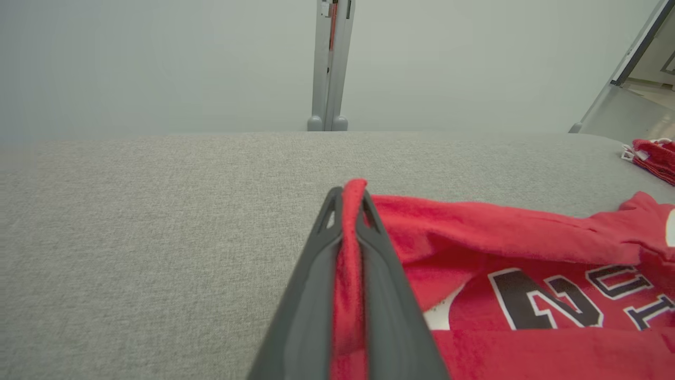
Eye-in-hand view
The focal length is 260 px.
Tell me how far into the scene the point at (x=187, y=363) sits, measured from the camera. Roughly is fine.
123 mm
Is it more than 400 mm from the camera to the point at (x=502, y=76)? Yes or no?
yes
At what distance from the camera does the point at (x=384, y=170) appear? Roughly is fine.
274 mm
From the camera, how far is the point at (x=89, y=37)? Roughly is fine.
455 mm
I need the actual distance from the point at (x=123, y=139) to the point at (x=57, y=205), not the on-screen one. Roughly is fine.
120 mm
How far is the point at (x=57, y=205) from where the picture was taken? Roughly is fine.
192 mm
